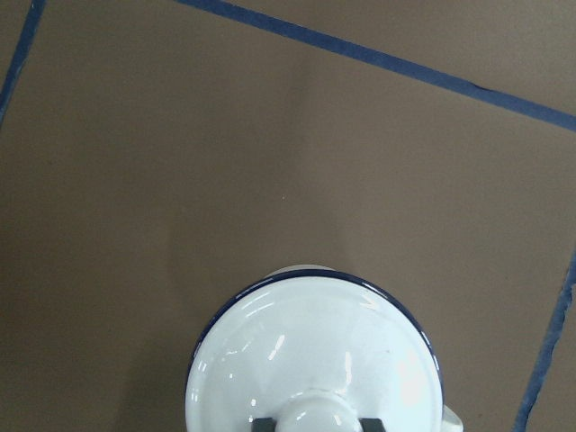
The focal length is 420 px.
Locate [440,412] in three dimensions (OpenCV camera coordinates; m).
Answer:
(0.061, 0.078, 0.167)

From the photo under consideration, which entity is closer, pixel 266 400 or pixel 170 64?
pixel 266 400

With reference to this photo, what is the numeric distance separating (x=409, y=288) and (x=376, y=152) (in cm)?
9.2

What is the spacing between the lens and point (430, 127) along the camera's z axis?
0.903 ft

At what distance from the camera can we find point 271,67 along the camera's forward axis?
0.278m

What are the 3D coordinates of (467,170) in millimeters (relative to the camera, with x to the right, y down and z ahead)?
(117, -31, 275)

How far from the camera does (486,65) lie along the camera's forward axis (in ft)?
0.900

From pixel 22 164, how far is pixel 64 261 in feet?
0.236

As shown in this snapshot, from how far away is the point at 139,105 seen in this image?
280 millimetres

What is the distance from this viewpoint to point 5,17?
11.13 inches

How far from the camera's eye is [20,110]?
0.282 m

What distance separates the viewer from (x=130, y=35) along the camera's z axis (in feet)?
0.920

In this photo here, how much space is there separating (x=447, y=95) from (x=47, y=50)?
27.0cm

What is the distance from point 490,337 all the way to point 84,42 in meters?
0.334

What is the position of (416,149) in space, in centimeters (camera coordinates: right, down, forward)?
(8.4, -4.5, 27.5)

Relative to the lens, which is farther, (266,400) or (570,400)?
(570,400)

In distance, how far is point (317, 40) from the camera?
27.7 cm

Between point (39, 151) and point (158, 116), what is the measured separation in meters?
0.085

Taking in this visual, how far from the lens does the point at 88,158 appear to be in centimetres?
28.1

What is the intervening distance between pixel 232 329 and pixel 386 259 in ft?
0.471

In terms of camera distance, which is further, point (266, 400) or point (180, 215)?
point (180, 215)
